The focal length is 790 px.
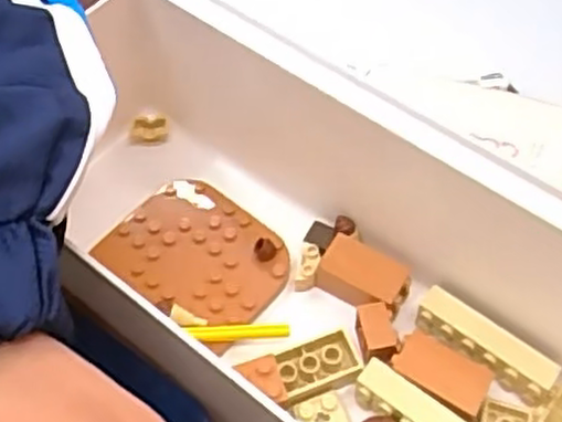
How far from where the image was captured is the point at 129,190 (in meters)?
0.324

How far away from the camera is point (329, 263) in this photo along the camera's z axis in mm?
284

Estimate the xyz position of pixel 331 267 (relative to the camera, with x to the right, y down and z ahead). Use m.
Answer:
(0.018, 0.019, 0.283)

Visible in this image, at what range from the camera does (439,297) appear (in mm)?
277

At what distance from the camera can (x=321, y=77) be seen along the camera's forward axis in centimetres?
26.0

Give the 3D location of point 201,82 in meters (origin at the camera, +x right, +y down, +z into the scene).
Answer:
(-0.031, -0.050, 0.306)

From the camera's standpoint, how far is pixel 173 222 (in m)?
0.303

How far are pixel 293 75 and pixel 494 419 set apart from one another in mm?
128

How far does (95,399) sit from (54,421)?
10 mm

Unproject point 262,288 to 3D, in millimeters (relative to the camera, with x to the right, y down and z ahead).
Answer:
(-7, 27, 290)

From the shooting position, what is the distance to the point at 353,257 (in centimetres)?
28.6

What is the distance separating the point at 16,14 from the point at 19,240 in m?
0.076

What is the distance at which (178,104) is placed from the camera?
328 mm

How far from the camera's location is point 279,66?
264 millimetres

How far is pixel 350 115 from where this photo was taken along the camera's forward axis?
259mm

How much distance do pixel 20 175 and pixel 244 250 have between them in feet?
0.401

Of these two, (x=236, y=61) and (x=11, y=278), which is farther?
(x=236, y=61)

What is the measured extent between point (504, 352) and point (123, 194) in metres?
0.157
